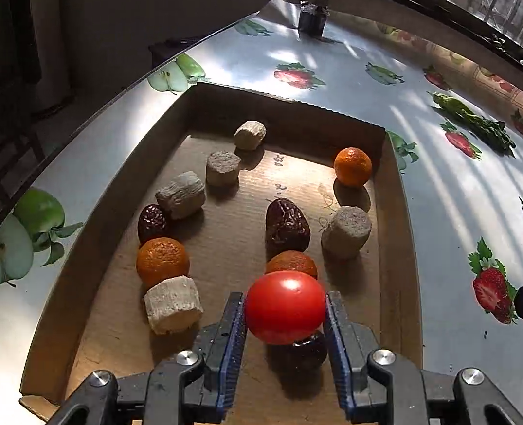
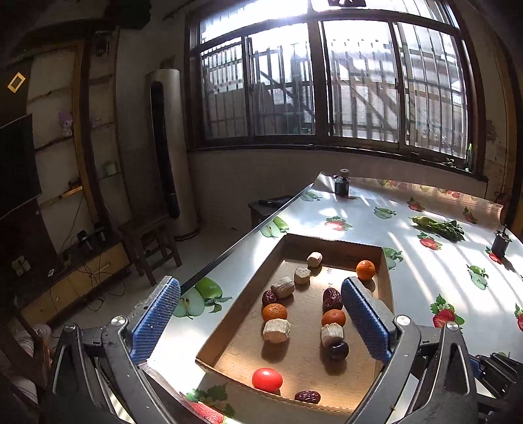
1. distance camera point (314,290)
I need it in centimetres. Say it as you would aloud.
thirty centimetres
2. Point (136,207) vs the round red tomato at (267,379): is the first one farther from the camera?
yes
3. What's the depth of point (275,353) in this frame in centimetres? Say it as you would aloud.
twenty-one centimetres
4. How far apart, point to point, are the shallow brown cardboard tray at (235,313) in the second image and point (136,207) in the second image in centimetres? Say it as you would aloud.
one hundred eighty-two centimetres
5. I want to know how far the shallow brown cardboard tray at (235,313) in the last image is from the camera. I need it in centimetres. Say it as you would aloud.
twenty-five centimetres
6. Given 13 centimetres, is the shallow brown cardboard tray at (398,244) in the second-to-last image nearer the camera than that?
no
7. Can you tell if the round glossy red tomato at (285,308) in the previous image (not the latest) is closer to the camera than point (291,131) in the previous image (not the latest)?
yes
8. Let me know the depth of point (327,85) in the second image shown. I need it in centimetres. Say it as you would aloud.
one hundred twenty-one centimetres
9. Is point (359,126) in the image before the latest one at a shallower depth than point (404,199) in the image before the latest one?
no
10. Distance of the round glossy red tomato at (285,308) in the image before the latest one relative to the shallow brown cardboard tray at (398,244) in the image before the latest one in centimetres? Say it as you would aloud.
thirteen centimetres
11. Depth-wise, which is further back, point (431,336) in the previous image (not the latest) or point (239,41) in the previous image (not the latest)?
point (239,41) in the previous image (not the latest)
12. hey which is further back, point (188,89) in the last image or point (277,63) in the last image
point (188,89) in the last image
